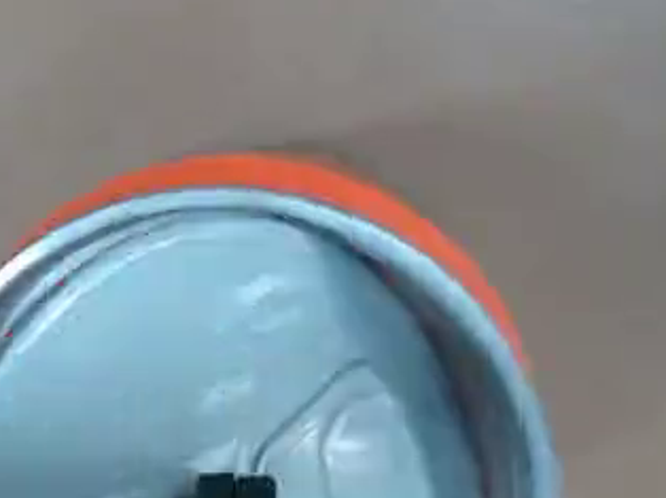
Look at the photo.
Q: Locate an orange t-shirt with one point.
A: I can't spot any orange t-shirt.
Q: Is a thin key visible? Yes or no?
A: no
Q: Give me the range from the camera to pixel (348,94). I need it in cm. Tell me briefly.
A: Estimated at 39.6 centimetres.
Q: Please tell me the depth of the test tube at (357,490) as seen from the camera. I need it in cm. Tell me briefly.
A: There isn't a test tube in this view.
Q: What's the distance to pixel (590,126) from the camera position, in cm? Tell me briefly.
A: 40.1 centimetres.
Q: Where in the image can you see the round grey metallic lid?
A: (219,390)
